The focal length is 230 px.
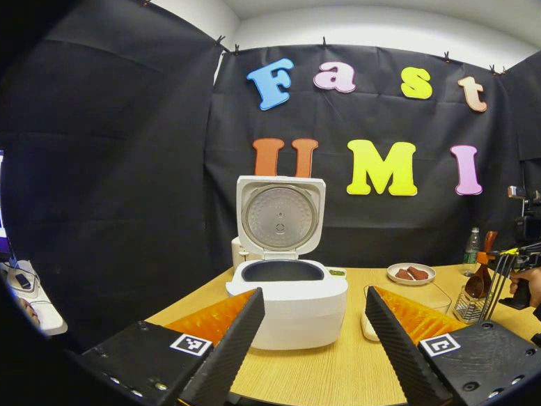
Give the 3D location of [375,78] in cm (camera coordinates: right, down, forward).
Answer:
(48.1, -71.0, 84.6)

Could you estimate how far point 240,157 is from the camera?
1.016 m

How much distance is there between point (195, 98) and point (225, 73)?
0.260m

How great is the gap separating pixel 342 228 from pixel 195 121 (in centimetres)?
88.0

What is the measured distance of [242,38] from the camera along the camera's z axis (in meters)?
1.040

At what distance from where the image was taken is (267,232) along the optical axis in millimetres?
581

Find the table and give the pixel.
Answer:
[325, 372]

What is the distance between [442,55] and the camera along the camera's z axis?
2.270 ft

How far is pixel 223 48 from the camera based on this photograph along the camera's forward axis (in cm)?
98.0

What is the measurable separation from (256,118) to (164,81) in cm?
50.9

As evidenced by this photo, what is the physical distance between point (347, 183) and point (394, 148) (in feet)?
0.935

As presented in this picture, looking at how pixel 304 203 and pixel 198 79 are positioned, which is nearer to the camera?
pixel 304 203

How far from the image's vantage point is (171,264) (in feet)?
2.906

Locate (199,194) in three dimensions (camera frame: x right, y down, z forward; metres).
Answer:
(-0.337, -0.041, 1.010)

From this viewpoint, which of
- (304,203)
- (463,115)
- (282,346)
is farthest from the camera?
(463,115)

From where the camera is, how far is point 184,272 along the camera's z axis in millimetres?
937

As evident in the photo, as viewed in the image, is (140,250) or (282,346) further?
(140,250)

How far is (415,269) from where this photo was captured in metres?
0.666
